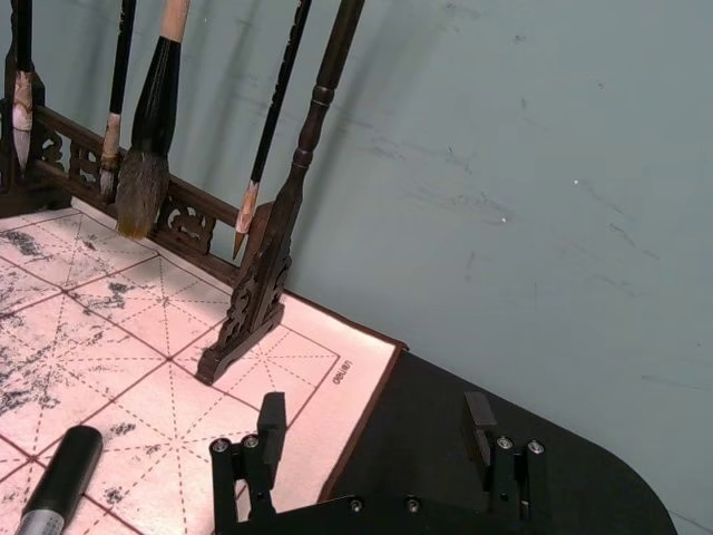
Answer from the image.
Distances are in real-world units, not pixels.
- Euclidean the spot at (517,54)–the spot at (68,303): 38.0 centimetres.
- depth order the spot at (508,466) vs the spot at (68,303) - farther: The spot at (68,303).
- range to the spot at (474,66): 33.8 centimetres.
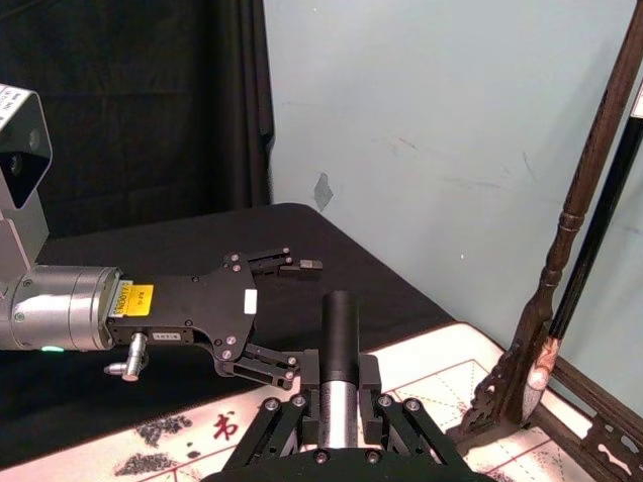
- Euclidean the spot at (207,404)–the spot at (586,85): 41.2 centimetres.
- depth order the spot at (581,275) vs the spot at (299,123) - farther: The spot at (299,123).
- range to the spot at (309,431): 14.3 centimetres.
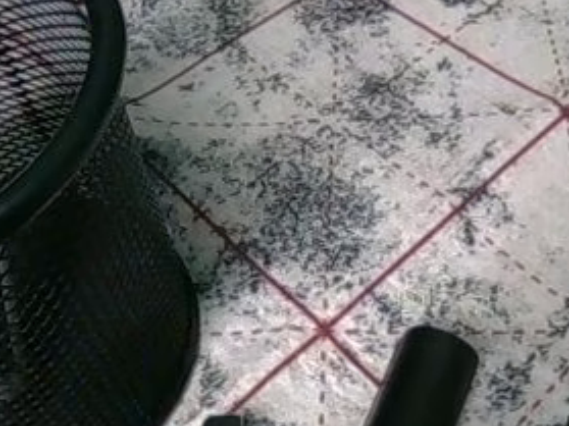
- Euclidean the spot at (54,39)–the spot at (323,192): 8.5 centimetres.
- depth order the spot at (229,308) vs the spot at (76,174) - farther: The spot at (229,308).
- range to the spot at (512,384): 18.8 centimetres.
